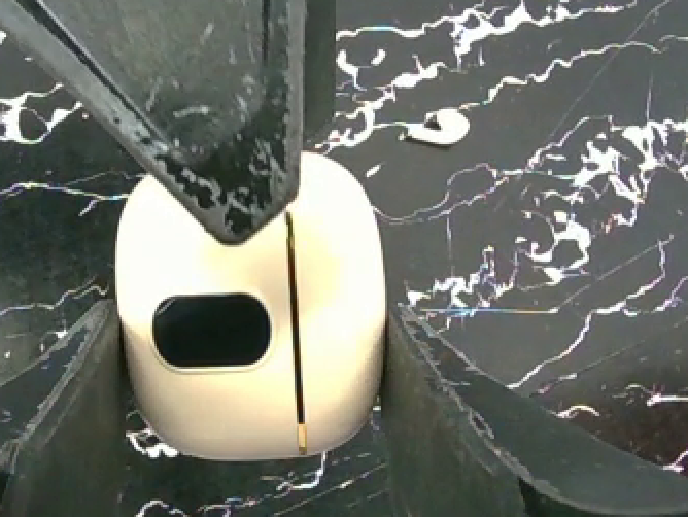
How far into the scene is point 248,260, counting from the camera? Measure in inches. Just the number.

5.0

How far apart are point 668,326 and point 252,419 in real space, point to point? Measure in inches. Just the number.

14.3

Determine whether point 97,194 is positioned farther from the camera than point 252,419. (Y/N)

Y

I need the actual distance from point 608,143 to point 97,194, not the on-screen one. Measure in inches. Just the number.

11.4

